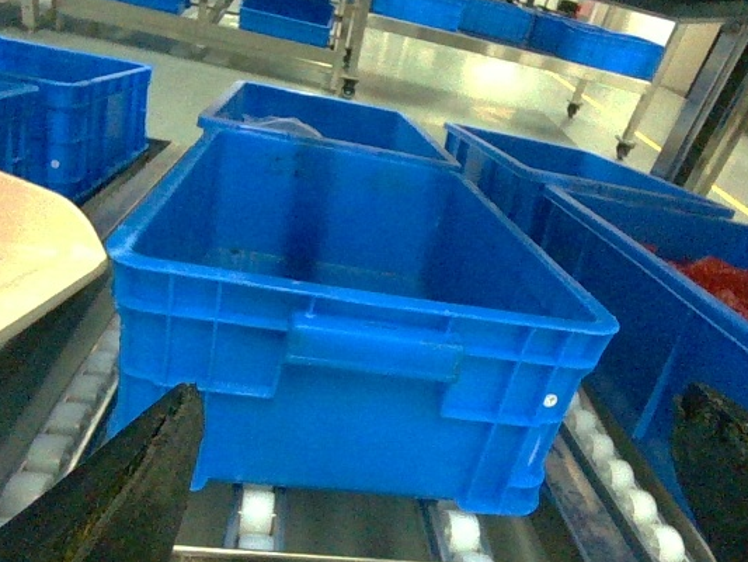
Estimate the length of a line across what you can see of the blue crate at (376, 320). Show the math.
Physical span ~ 30.1 cm
Opposite edges: (115, 299), (606, 340)
Span in pixels = sqrt((606 - 115)**2 + (340 - 299)**2) = 493 px
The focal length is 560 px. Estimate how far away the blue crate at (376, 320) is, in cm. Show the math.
Depth = focal length * physical span / span in pixels = 560 * 30.1 / 493 = 34.2 cm
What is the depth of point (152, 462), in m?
0.080
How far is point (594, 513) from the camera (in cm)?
41.8
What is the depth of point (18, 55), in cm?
102.2
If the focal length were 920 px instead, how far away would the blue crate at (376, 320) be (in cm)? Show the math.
Depth = focal length * physical span / span in pixels = 920 * 30.1 / 493 = 56.2 cm
